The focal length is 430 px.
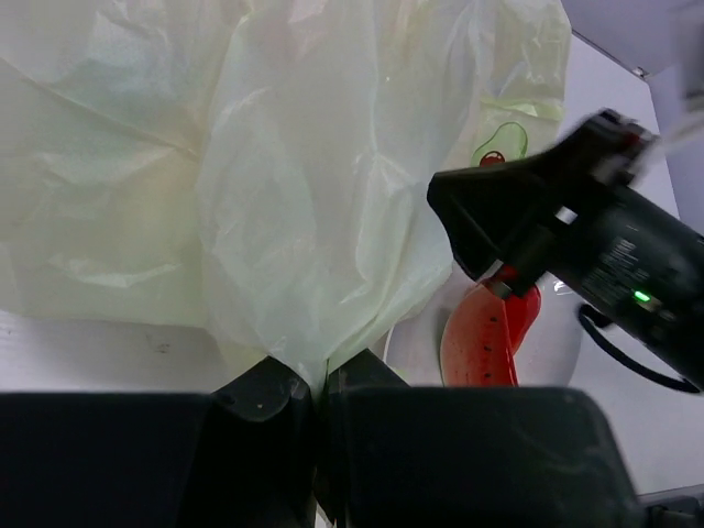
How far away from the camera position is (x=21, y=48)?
25.5 centimetres

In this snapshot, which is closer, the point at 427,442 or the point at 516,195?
the point at 427,442

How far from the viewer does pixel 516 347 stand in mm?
396

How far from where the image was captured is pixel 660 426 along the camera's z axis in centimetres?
55.4

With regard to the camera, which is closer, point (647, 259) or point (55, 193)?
point (647, 259)

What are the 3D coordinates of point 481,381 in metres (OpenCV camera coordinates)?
(0.111, 0.091, 0.353)

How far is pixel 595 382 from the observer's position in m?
0.51

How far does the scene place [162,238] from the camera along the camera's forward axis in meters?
0.28

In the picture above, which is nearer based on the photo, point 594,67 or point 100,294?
point 100,294

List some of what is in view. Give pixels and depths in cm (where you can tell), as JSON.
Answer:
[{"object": "bag", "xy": [275, 165]}, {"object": "watermelon slice", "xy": [484, 336], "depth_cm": 35.2}]

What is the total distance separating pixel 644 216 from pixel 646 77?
2.902ft

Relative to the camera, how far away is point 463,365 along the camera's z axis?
1.186ft

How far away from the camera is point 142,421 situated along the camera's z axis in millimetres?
33

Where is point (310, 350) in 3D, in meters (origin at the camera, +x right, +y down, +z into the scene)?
(-0.009, 0.019, 0.105)

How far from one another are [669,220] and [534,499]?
0.21 metres

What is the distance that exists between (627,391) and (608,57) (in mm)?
598

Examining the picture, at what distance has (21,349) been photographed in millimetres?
250

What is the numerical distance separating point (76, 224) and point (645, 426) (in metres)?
0.65
